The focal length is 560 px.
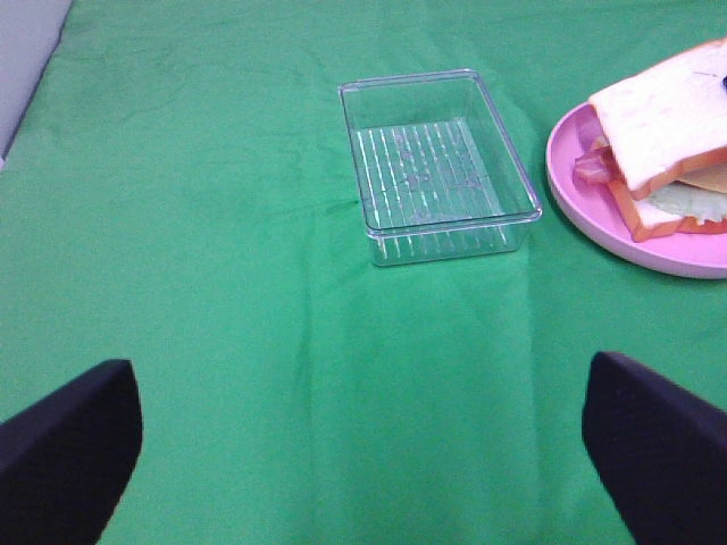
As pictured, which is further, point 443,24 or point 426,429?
point 443,24

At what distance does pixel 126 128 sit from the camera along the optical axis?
1.833 feet

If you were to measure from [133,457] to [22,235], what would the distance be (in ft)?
1.407

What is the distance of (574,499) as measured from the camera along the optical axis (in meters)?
0.338

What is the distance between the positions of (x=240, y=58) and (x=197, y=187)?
20.4cm

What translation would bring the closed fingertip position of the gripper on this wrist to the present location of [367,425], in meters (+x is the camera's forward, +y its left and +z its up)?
(0.247, -0.004, -0.085)

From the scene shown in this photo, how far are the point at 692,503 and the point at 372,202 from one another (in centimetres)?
41.2

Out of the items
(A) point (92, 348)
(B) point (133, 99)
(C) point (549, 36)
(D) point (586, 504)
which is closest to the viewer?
(D) point (586, 504)

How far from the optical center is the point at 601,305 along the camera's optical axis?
0.423 meters

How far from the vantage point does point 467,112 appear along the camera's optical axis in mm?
552

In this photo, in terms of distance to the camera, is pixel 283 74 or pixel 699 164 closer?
pixel 699 164

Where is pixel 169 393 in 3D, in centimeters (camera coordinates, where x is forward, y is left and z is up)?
(38.3, 13.0, -9.9)

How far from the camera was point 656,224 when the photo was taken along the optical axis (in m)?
0.442

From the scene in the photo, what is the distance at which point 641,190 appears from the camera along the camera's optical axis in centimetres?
43.2

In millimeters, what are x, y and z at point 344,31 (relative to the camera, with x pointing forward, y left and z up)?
(668, 20, 256)

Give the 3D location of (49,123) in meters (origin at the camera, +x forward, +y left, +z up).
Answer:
(0.565, 0.311, 0.124)

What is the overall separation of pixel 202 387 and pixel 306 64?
1.274 feet

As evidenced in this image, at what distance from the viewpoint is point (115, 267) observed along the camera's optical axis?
1.477 ft

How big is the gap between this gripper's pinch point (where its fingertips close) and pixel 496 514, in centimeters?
26.0

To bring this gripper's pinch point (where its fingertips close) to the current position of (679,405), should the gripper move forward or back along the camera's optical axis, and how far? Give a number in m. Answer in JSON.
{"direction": "back", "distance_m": 0.027}

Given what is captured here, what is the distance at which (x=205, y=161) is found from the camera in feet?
1.733

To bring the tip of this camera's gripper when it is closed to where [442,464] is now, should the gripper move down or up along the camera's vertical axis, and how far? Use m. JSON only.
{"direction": "down", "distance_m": 0.104}

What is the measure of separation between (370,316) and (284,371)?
75 mm

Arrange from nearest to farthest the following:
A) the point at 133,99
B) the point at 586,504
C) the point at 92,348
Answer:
the point at 586,504
the point at 92,348
the point at 133,99

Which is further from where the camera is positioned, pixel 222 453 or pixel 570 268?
pixel 570 268

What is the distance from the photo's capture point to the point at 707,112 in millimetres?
433

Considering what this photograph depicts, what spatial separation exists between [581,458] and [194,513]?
23.8 cm
